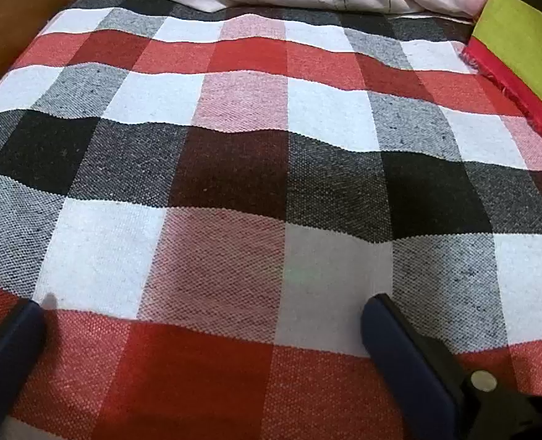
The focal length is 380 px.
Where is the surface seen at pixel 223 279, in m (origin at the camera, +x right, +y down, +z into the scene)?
(-0.014, 0.018, 0.113)

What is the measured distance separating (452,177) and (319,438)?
0.113 m

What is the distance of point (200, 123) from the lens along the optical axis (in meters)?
0.156

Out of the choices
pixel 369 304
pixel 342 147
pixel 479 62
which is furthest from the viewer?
pixel 479 62

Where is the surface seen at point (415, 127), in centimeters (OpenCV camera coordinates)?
(6.9, -4.1, 16.6)

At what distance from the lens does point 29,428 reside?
0.248 ft

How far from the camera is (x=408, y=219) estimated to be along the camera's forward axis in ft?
0.434

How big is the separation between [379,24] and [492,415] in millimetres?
262

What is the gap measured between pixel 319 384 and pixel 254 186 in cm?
7.2

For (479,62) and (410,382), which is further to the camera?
(479,62)

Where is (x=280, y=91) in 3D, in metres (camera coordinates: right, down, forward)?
(0.006, -0.061, 0.176)

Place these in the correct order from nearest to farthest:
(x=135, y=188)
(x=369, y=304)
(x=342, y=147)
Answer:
1. (x=369, y=304)
2. (x=135, y=188)
3. (x=342, y=147)

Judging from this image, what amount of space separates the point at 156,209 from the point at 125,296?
0.033 m

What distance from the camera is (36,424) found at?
77mm

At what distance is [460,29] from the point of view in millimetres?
250

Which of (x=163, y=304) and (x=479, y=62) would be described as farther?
(x=479, y=62)

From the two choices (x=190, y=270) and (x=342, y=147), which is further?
(x=342, y=147)

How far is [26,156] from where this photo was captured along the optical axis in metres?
0.132

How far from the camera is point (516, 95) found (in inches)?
7.45

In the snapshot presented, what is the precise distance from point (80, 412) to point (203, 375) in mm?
35

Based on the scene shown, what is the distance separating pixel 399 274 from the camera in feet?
0.391

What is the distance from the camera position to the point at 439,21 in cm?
25.7

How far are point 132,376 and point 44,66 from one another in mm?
179
